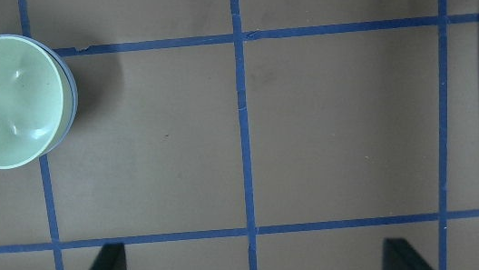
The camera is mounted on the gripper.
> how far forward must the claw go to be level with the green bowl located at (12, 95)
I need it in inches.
That'd be 12.9 in.
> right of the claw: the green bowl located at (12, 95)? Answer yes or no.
no
